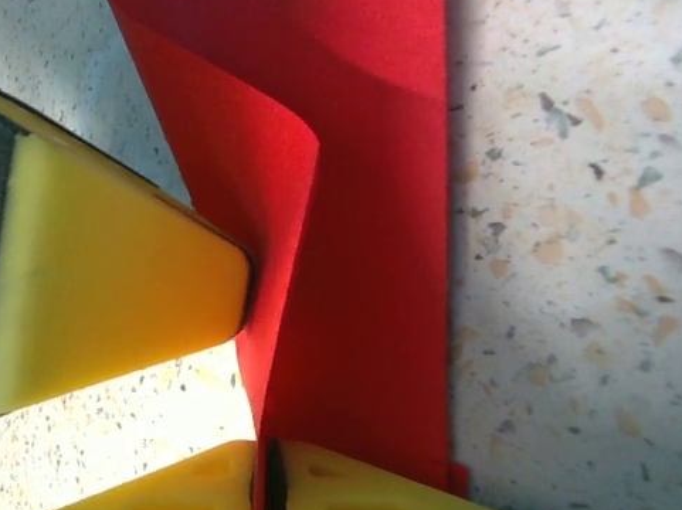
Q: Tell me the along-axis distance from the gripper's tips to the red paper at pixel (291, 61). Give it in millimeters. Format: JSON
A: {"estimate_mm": 45}
